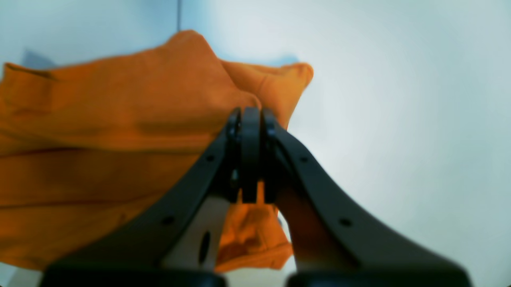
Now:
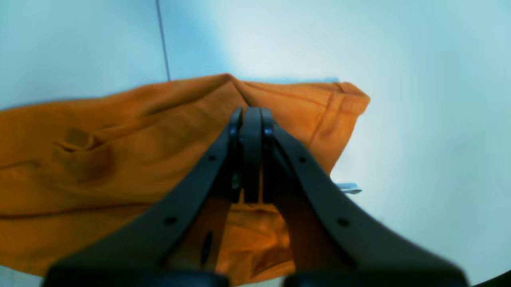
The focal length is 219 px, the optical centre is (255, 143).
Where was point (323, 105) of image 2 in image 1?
hidden
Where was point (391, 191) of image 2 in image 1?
hidden
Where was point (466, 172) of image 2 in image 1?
[409, 224]
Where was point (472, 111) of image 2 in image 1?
[421, 176]
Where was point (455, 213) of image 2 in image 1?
hidden
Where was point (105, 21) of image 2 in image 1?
[120, 46]
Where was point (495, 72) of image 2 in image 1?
[443, 148]
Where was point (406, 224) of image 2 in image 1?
hidden
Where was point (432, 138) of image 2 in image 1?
[388, 193]
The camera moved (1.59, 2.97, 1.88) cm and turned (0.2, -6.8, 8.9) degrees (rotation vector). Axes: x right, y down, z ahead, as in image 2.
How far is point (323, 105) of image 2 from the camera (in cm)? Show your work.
Same point in image 1: hidden, so can't triangulate
Depth: about 15.1 cm
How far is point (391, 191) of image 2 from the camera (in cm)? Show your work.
Same point in image 1: hidden, so can't triangulate
Depth: about 17.5 cm
